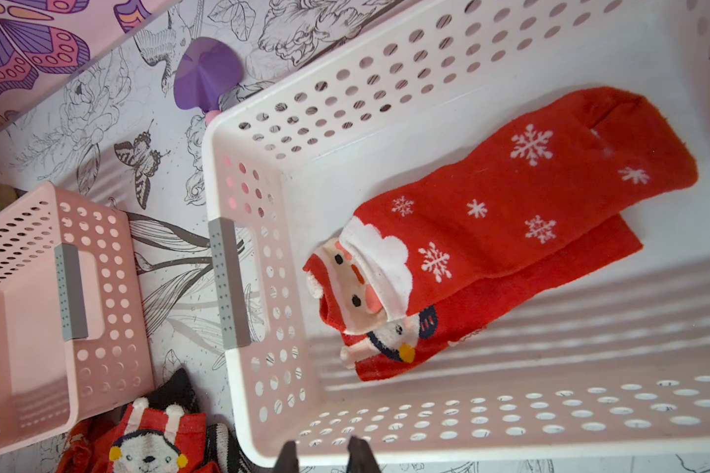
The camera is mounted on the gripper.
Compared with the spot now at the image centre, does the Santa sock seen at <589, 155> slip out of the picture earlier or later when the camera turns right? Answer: Later
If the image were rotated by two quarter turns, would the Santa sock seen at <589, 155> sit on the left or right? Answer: Left
